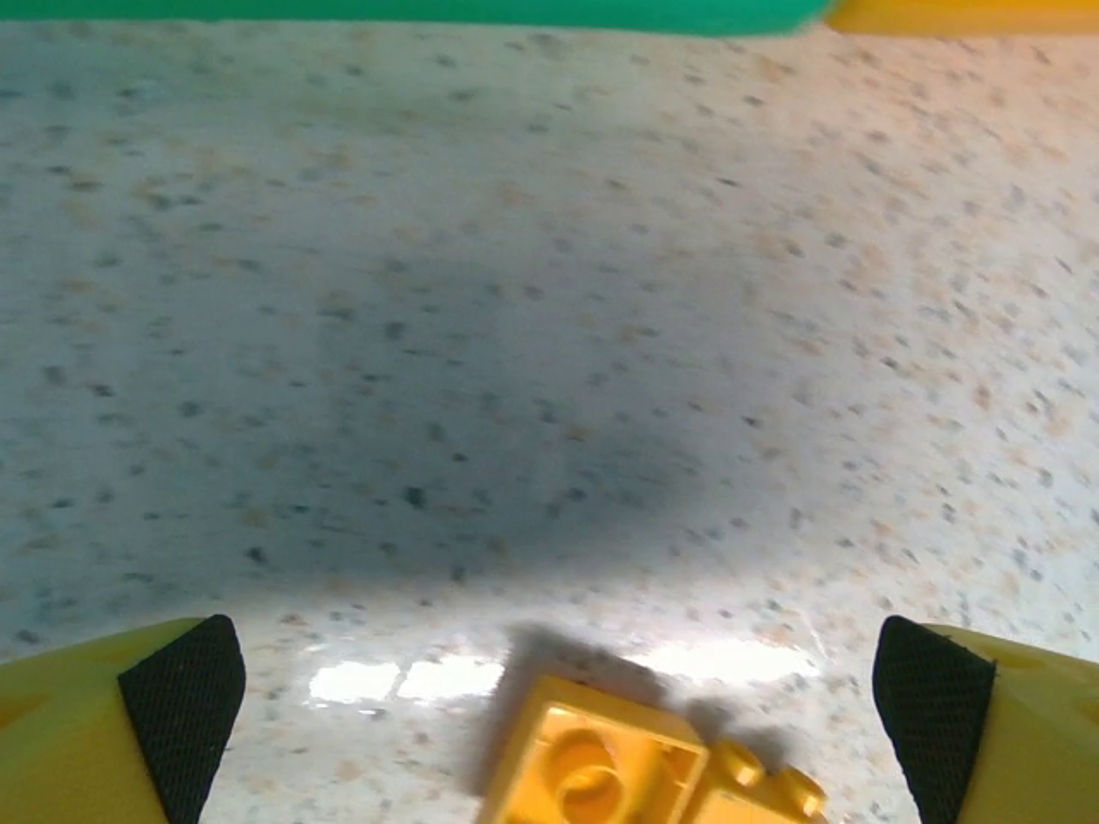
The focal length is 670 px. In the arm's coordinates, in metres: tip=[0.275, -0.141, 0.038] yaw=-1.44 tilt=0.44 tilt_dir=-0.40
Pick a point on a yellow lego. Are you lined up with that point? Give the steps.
Yellow lego: at (739, 793)
Spot straight below the gripper: (522, 585)
Gap right in the picture ≈ 0.037 m
Gap up in the picture ≈ -0.036 m
Picture right, in the arm's axes = (cos(yaw), sin(yaw)) = (cos(-1.44), sin(-1.44)) = (0.130, -0.991)
Picture up, in the arm's axes = (-sin(yaw), cos(yaw)) = (0.991, 0.130)
Move = gap right · picture right + gap up · picture up = 0.037 · (0.130, -0.991) + (-0.036) · (0.991, 0.130) = (-0.031, -0.041) m
New position = tip + move = (0.275, -0.141) + (-0.031, -0.041) = (0.244, -0.182) m
Distance to move = √((-0.031)² + (-0.041)²) = 0.051 m
Lined up (within 0.02 m)? 0.051 ≥ 0.02, so no
